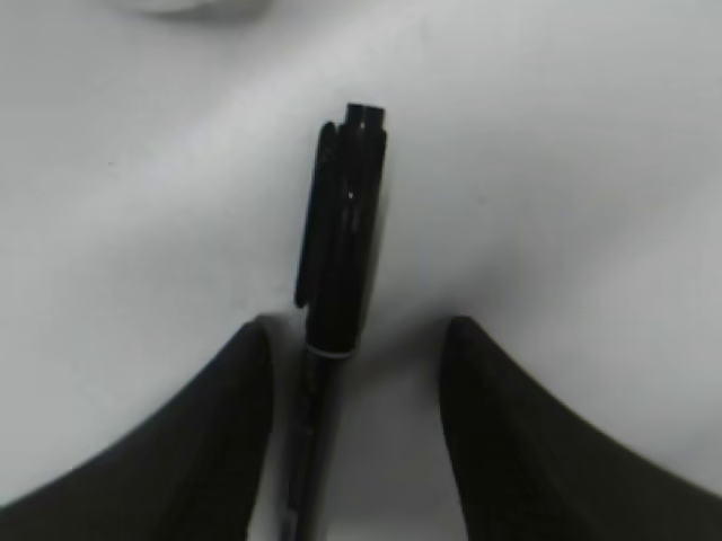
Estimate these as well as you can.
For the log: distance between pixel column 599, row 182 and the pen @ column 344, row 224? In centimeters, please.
approx 4.6 cm
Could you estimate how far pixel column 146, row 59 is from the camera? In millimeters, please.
Looks like 99 mm.
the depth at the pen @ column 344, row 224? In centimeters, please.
It's 9.9 cm away.
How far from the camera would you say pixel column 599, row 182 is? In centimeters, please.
It's about 9.9 cm away.
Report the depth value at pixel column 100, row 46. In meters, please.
Close to 0.099 m.
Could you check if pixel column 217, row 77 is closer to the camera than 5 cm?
nope
